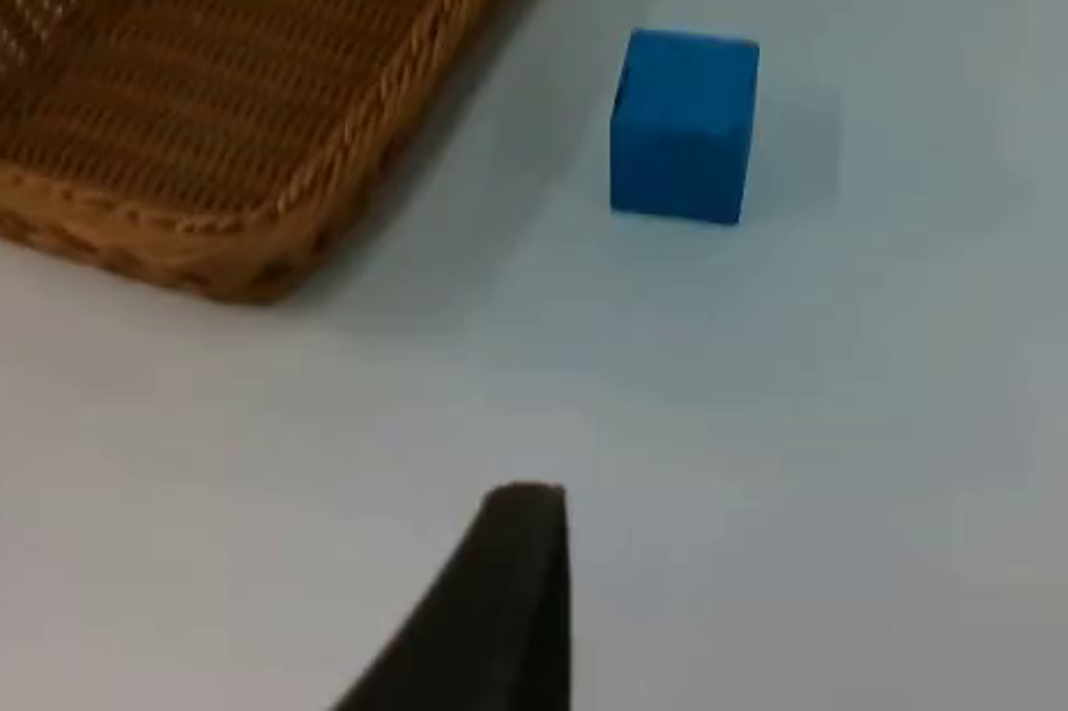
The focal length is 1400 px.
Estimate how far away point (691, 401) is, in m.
0.474
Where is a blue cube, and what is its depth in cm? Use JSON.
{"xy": [684, 125], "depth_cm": 49.3}
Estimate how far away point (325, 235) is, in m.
0.497
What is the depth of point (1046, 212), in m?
0.531
